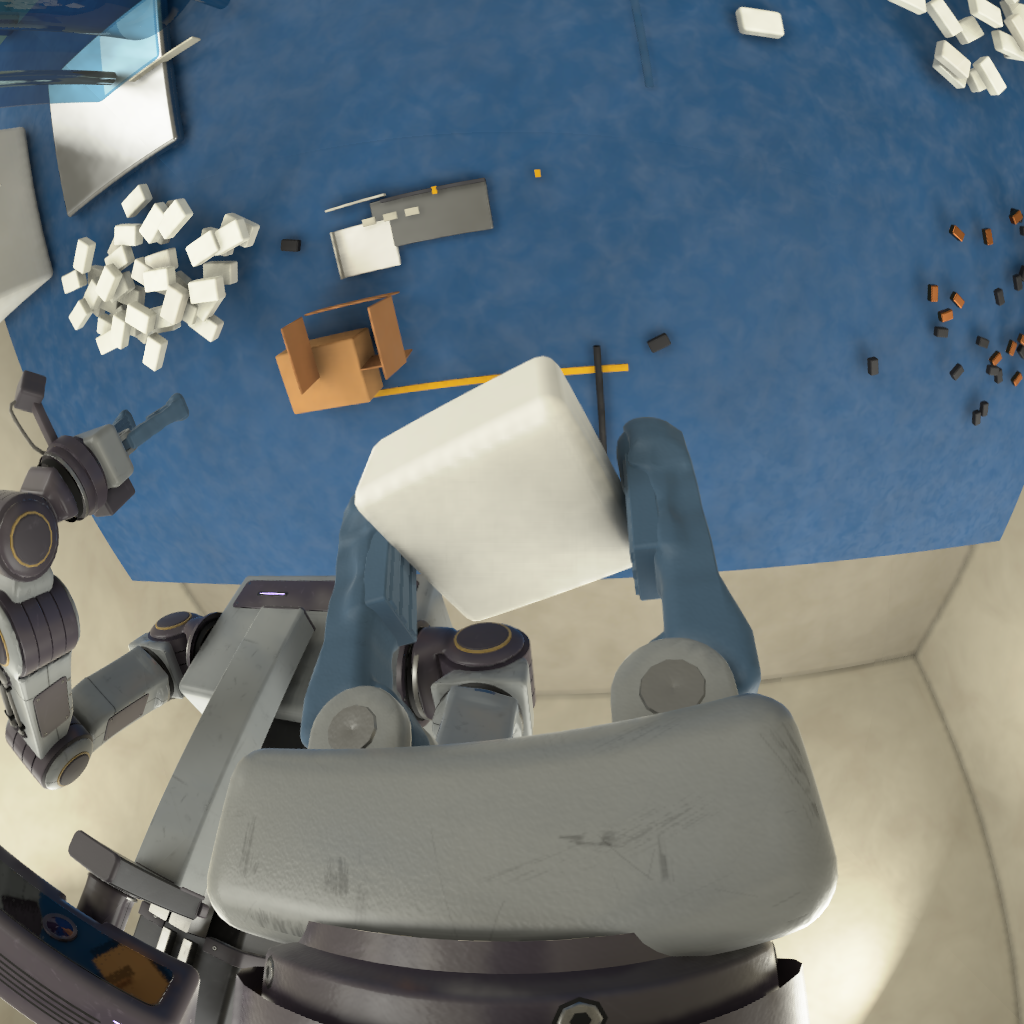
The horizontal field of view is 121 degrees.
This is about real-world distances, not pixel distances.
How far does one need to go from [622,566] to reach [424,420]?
0.056 metres

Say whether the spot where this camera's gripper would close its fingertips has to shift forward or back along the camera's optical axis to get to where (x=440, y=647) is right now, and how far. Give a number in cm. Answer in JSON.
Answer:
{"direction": "forward", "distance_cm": 33.7}

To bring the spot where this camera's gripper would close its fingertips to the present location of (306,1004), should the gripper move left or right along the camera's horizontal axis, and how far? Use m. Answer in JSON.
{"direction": "left", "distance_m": 0.018}

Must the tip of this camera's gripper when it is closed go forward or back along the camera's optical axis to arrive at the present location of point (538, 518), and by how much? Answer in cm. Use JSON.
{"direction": "back", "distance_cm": 2.3}

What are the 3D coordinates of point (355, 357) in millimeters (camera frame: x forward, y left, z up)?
(695, 241, 238)

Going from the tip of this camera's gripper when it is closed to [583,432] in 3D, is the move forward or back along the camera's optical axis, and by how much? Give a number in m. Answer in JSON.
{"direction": "back", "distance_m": 0.031}

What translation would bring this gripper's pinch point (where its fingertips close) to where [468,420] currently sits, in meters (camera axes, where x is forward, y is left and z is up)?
(-0.030, 0.009, 0.012)

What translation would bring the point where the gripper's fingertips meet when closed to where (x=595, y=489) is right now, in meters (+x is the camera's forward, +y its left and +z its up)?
(-0.028, -0.017, -0.002)

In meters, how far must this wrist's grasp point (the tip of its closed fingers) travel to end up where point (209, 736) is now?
0.413

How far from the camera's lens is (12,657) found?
194mm

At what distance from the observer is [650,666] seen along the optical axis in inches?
2.57

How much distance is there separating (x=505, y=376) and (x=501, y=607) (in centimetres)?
5.6

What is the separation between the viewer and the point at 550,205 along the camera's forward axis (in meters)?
0.598

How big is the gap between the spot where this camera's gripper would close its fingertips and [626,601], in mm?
2108

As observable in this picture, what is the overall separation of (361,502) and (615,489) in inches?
2.13

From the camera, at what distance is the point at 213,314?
26.20 inches

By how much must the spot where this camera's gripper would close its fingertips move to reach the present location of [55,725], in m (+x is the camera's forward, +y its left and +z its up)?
(0.147, 0.418, -0.202)

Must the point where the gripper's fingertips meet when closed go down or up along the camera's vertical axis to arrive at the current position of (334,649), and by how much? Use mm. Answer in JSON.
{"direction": "down", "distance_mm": 33}

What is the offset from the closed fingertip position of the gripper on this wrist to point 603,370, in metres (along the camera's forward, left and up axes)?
(0.616, -0.146, 0.219)

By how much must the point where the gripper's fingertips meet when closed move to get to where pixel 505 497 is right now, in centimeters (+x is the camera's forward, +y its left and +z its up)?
(-2.7, 0.1, -0.3)
